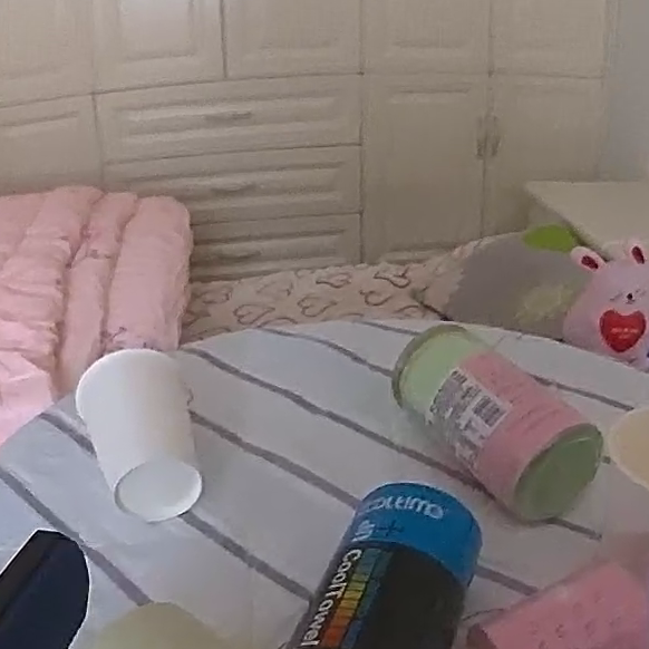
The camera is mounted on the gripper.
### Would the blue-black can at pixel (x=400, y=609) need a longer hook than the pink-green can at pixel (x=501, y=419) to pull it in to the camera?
no

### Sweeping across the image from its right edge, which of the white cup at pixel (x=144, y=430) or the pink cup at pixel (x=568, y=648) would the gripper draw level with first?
the pink cup

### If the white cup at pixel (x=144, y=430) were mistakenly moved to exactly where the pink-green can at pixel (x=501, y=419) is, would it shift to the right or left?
right

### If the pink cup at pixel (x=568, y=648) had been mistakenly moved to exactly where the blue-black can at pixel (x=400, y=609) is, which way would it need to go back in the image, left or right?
right

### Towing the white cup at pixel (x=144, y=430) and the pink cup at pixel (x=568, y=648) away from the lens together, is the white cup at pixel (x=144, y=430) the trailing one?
no

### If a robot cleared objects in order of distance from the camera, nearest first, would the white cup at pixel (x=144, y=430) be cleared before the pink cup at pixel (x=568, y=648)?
no

